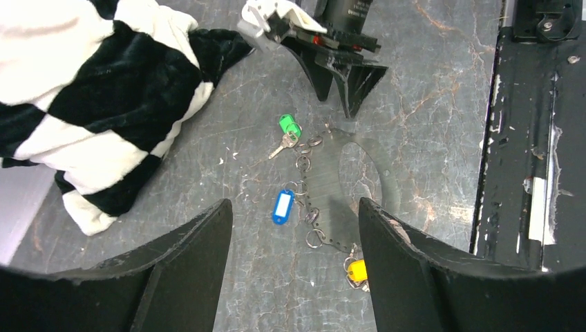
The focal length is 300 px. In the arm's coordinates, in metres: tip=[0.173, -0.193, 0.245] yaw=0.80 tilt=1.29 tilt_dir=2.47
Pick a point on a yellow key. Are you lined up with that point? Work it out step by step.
Yellow key: at (356, 269)
Where the gripper would land, going straight down: (360, 253)
Offset right in the picture ≈ -0.005 m
Offset up in the picture ≈ -0.018 m
Picture right, in the arm's axes = (cos(yaw), sin(yaw)) = (cos(0.80), sin(0.80)) = (0.697, 0.717)
Picture up, in the arm's axes = (-sin(yaw), cos(yaw)) = (-0.717, 0.697)
Move = offset right × picture right + offset up × picture up = -0.005 × (0.697, 0.717) + (-0.018) × (-0.717, 0.697) = (0.009, -0.016) m
Goal = tip + move = (0.173, -0.193) + (0.009, -0.016) = (0.182, -0.209) m
Length of the move = √(0.009² + (-0.016)²) = 0.018 m
Lined up (within 0.02 m)? 0.018 < 0.02, so yes
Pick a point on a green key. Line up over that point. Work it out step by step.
Green key: at (287, 124)
Where the gripper would land, going straight down: (360, 253)
Offset right in the picture ≈ -0.089 m
Offset up in the picture ≈ 0.189 m
Picture right, in the arm's axes = (cos(yaw), sin(yaw)) = (cos(0.80), sin(0.80)) = (0.697, 0.717)
Picture up, in the arm's axes = (-sin(yaw), cos(yaw)) = (-0.717, 0.697)
Move = offset right × picture right + offset up × picture up = -0.089 × (0.697, 0.717) + 0.189 × (-0.717, 0.697) = (-0.198, 0.068) m
Goal = tip + move = (0.173, -0.193) + (-0.198, 0.068) = (-0.025, -0.125) m
Length of the move = √((-0.198)² + 0.068²) = 0.209 m
Lined up already (within 0.02 m)? 0.209 ≥ 0.02, so no
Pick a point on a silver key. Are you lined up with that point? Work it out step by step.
Silver key: at (287, 143)
Where the gripper would land, going straight down: (360, 253)
Offset right in the picture ≈ -0.090 m
Offset up in the picture ≈ 0.159 m
Picture right, in the arm's axes = (cos(yaw), sin(yaw)) = (cos(0.80), sin(0.80)) = (0.697, 0.717)
Picture up, in the arm's axes = (-sin(yaw), cos(yaw)) = (-0.717, 0.697)
Move = offset right × picture right + offset up × picture up = -0.090 × (0.697, 0.717) + 0.159 × (-0.717, 0.697) = (-0.177, 0.046) m
Goal = tip + move = (0.173, -0.193) + (-0.177, 0.046) = (-0.004, -0.147) m
Length of the move = √((-0.177)² + 0.046²) = 0.183 m
Lined up (within 0.02 m)? 0.183 ≥ 0.02, so no
